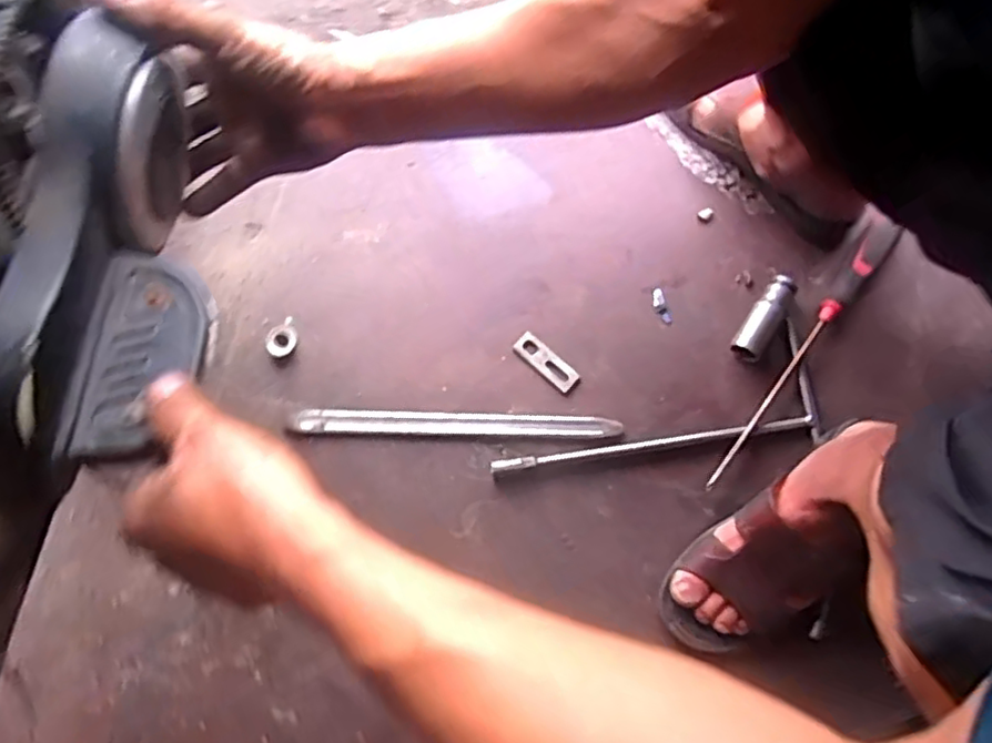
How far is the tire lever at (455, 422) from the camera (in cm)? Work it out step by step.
Opposite edges: (286, 422), (622, 426)
Physical size across the line of sight ~ 29.1 cm
Size in the image = sqrt((622 - 286)**2 + (426 - 422)**2) = 336 px
Focal length ~ 720 px
Depth = focal length * physical size / size in the image = 720 * 29.1 / 336 = 62.4 cm
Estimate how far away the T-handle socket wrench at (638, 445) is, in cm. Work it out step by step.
Opposite edges: (490, 466), (817, 335)
Physical size across the line of sight ~ 30.6 cm
Size in the image = sqrt((817 - 490)**2 + (466 - 335)**2) = 352 px
Depth = focal length * physical size / size in the image = 720 * 30.6 / 352 = 62.6 cm
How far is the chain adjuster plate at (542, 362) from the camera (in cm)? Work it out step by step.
Opposite edges: (518, 338), (574, 387)
Physical size across the line of sight ~ 6.6 cm
Size in the image = sqrt((574 - 518)**2 + (387 - 338)**2) = 74 px
Depth = focal length * physical size / size in the image = 720 * 6.6 / 74 = 64.2 cm
